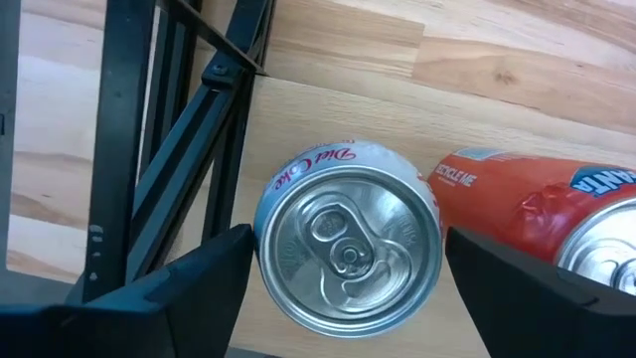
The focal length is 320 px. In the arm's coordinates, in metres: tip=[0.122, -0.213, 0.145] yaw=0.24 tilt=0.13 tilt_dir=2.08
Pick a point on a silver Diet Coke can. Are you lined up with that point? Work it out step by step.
Silver Diet Coke can: at (347, 236)
Spot straight below the gripper: (350, 238)
Gap right in the image: about -0.002 m
Gap up in the image: about 0.006 m
Image right, in the arm's axes = (cos(yaw), sin(yaw)) = (cos(0.24), sin(0.24)) = (0.971, 0.238)
Image up, in the arm's axes = (-sin(yaw), cos(yaw)) = (-0.238, 0.971)
Move = gap right * image right + gap up * image up = -0.002 * (0.971, 0.238) + 0.006 * (-0.238, 0.971) = (-0.003, 0.005) m
Goal = tip + move = (0.122, -0.213) + (-0.003, 0.005) = (0.119, -0.208) m
Distance to move = sqrt((-0.003)^2 + 0.005^2) = 0.006 m
Lined up (within 0.02 m)? 0.006 < 0.02, so yes
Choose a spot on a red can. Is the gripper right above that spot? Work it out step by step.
Red can: at (538, 215)
Spot straight below the gripper: (350, 238)
Gap right in the image: about 0.062 m
Gap up in the image: about 0.009 m
Image right, in the arm's axes = (cos(yaw), sin(yaw)) = (cos(0.24), sin(0.24)) = (0.971, 0.238)
Image up, in the arm's axes = (-sin(yaw), cos(yaw)) = (-0.238, 0.971)
Move = gap right * image right + gap up * image up = 0.062 * (0.971, 0.238) + 0.009 * (-0.238, 0.971) = (0.058, 0.023) m
Goal = tip + move = (0.122, -0.213) + (0.058, 0.023) = (0.180, -0.190) m
Distance to move = sqrt(0.058^2 + 0.023^2) = 0.062 m
Lined up (within 0.02 m)? 0.062 >= 0.02, so no
